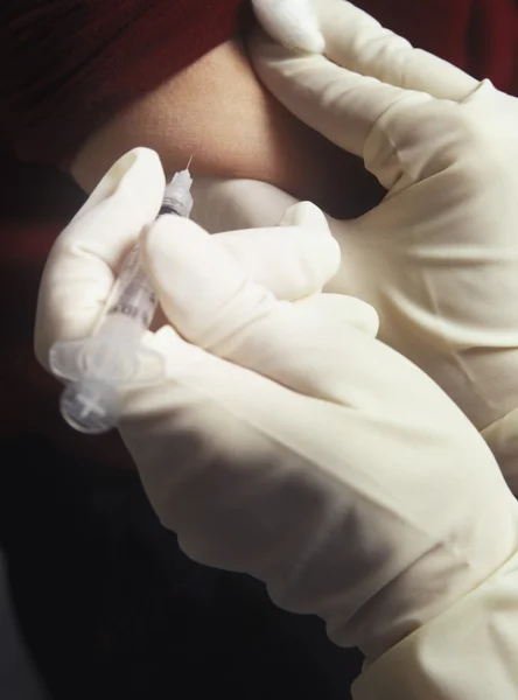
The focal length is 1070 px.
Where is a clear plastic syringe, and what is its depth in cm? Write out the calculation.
Pixel: (117, 338)
Edge pixels: (77, 429), (187, 168)
Span in the image = √((187 − 77)² + (429 − 168)²) = 283 px
True span ≈ 7.8 cm
Depth = focal length × true span / span in the image = 1070 × 7.8 / 283 = 29.5 cm
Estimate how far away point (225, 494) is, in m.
0.304
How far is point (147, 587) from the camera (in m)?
0.432
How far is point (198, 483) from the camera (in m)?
0.304
